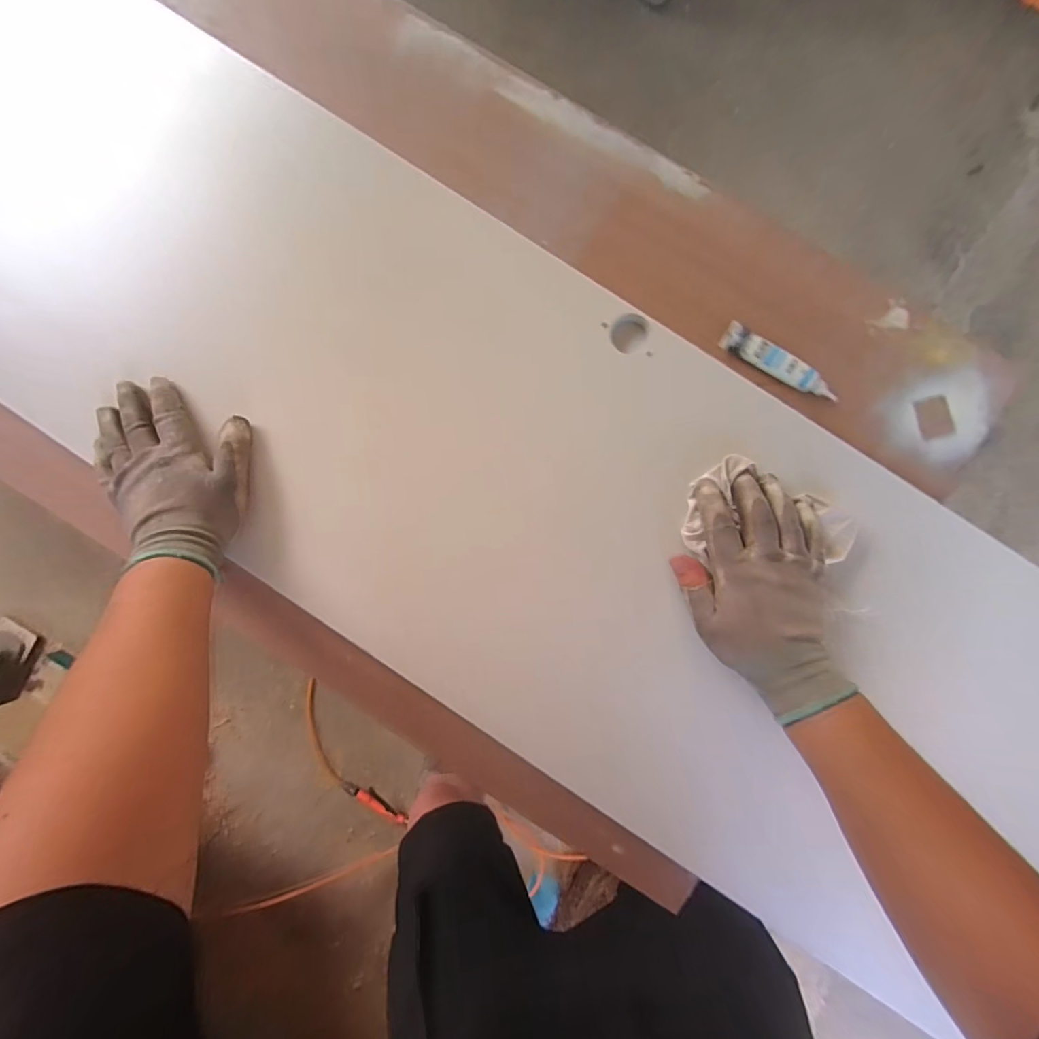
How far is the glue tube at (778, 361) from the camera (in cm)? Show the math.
Edges: (724, 333), (837, 400)
Actual span ≈ 12.1 cm
Span in pixels = sqrt((837 - 724)^2 + (400 - 333)^2) = 131 px
Focal length ≈ 440 px
Depth = focal length * actual span / span in pixels = 440 * 12.1 / 131 = 40.6 cm
